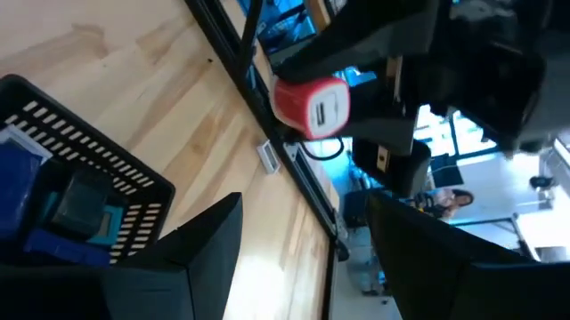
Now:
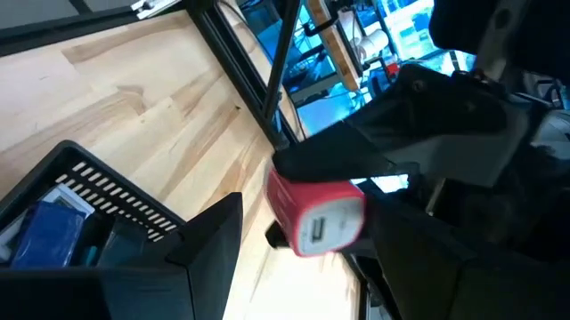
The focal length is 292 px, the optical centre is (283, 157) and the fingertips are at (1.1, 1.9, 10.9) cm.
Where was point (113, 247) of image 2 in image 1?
[75, 194]
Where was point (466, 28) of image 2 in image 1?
out of view
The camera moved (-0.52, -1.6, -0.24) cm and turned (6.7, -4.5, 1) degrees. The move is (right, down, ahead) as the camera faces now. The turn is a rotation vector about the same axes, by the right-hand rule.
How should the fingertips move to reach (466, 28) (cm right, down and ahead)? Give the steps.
Match in image 1: out of view, so can't triangulate
Depth by eye ≈ 12.6 cm
Right of the camera ≈ 8.0 cm
Down from the camera ≈ -5.7 cm
From the fingertips = (right, down, depth) - fingertips = (8.0, -5.7, 12.6) - (1.1, 1.9, 10.9) = (6.9, -7.6, 1.7) cm
Between the fingers? no
